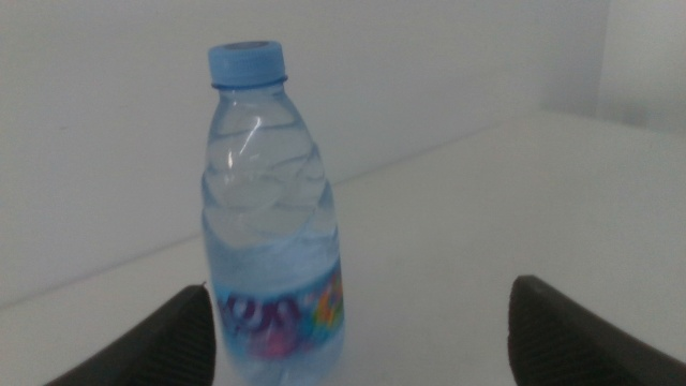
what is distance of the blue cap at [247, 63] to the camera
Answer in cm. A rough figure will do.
It's 20 centimeters away.
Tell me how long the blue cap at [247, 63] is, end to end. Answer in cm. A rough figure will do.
3 centimeters end to end.
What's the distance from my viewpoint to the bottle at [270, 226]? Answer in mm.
The bottle at [270, 226] sits about 223 millimeters away.
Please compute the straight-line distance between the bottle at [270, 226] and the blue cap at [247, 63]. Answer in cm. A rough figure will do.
Around 7 centimeters, point to point.
